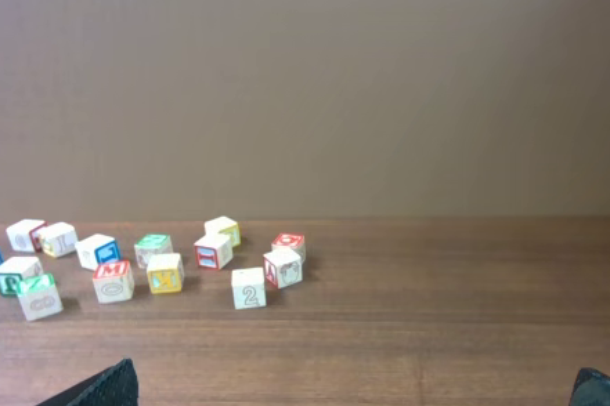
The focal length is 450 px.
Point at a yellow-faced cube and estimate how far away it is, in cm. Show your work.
Location: (166, 263)
Edge pixels: (165, 254), (165, 292)
Apparent span = 292 − 254 = 38 px
Real span ≈ 3.9 cm
Depth = focal length × real span ÷ apparent span = 450 × 3.9 ÷ 38 = 46.2 cm
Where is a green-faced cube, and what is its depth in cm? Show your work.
Location: (36, 289)
Edge pixels: (32, 278), (44, 316)
Apparent span = √((44 − 32)² + (316 − 278)²) = 40 px
Real span ≈ 3.8 cm
Depth = focal length × real span ÷ apparent span = 450 × 3.8 ÷ 40 = 42.8 cm
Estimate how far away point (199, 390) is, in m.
0.342
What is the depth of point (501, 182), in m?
0.625
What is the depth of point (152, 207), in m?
0.625
